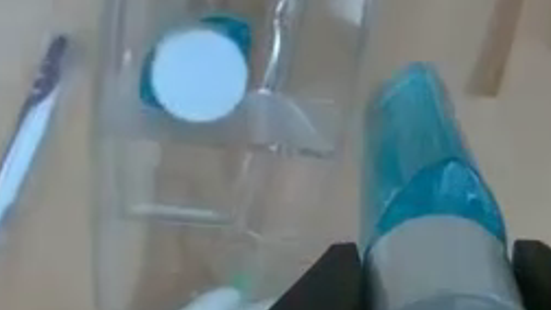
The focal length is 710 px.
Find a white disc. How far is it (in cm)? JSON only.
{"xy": [195, 77], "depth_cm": 16.9}
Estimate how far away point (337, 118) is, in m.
0.285
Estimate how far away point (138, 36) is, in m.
0.252
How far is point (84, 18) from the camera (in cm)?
24.5
